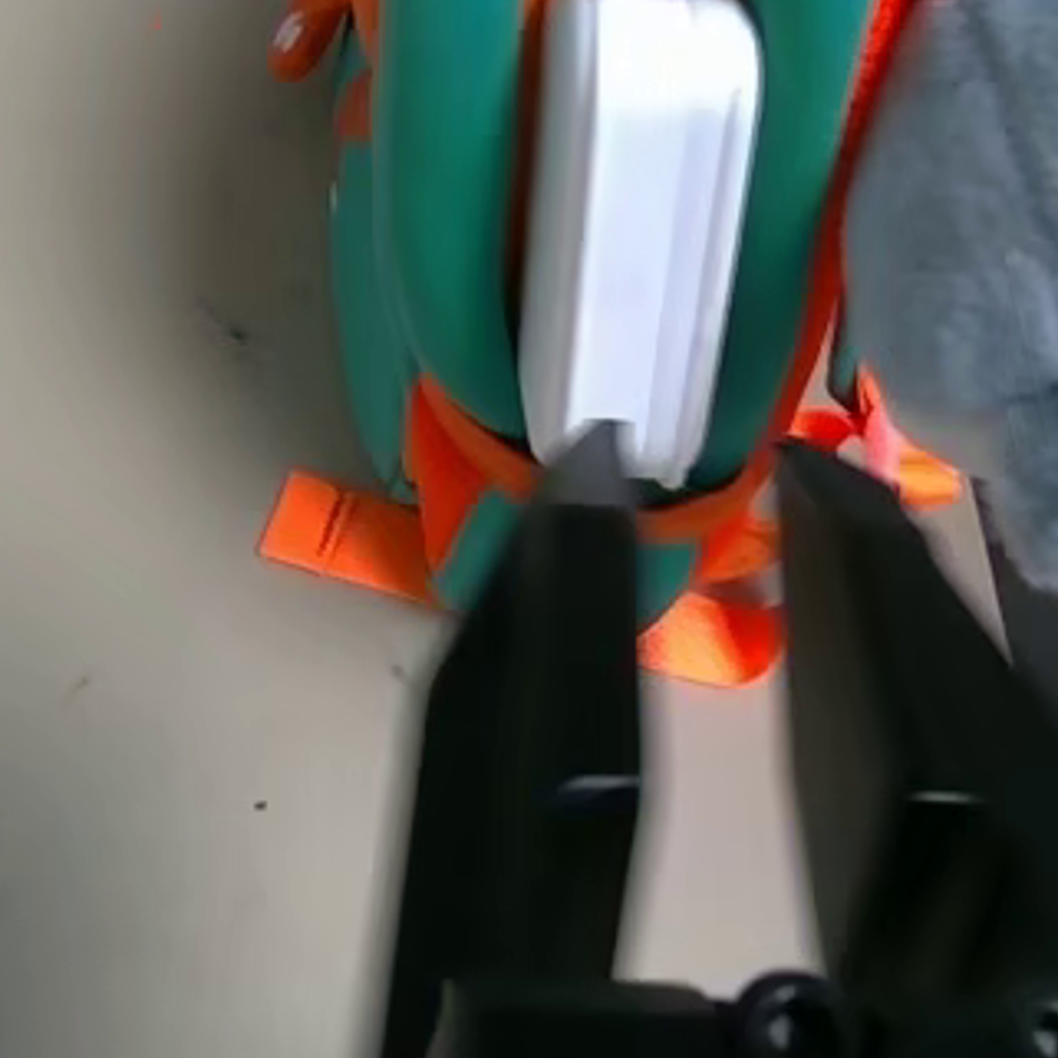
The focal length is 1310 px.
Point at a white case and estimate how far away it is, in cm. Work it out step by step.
Location: (654, 44)
Edges: (533, 201), (740, 219)
Apparent span = √((740 − 533)² + (219 − 201)²) = 208 px
Actual span ≈ 2.9 cm
Depth = focal length × actual span ÷ apparent span = 1310 × 2.9 ÷ 208 = 18.3 cm
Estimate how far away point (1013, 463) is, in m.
0.15
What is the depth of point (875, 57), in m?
0.18
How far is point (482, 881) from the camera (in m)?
0.08
